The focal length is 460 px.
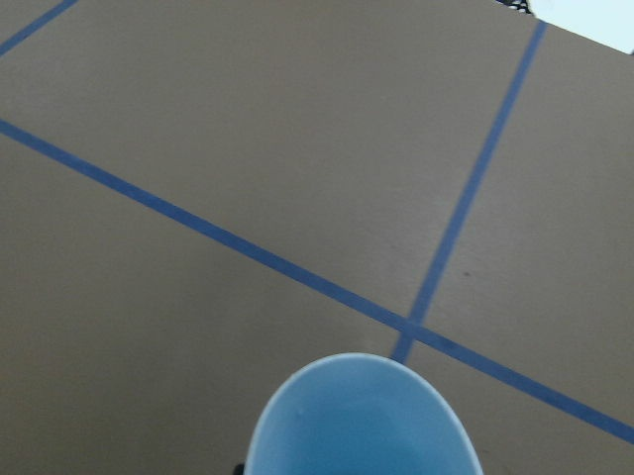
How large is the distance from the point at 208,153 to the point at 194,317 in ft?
0.429

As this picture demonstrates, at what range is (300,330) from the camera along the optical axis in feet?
0.930

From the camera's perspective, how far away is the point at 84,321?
0.271 metres

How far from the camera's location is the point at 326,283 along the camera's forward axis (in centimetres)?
30.2

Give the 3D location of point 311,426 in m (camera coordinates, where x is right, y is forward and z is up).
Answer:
(-0.002, 0.161, -0.067)

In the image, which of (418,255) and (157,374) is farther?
(418,255)

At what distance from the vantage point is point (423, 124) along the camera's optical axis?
1.277ft

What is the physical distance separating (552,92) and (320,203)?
264mm

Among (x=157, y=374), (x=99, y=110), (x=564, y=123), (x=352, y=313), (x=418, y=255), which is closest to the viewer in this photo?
(x=157, y=374)

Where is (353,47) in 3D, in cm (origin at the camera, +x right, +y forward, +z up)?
(3.4, 43.0, 17.7)

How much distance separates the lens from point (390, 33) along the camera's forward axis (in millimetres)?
448

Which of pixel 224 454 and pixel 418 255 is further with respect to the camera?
pixel 418 255

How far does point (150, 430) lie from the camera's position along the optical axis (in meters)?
0.245

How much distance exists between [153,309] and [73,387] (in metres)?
0.059

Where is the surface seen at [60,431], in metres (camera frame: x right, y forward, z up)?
(-0.135, 0.240, -0.104)

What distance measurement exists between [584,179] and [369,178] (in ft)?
0.599

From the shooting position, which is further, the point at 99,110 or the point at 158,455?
the point at 99,110

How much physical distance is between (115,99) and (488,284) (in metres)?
0.318

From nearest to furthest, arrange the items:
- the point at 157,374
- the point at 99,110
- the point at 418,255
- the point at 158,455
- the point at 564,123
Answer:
1. the point at 158,455
2. the point at 157,374
3. the point at 418,255
4. the point at 99,110
5. the point at 564,123

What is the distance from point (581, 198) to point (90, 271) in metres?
0.368

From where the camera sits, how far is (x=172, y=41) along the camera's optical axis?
40.7cm

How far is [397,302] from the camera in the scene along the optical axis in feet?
0.987

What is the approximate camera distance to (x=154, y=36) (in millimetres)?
408
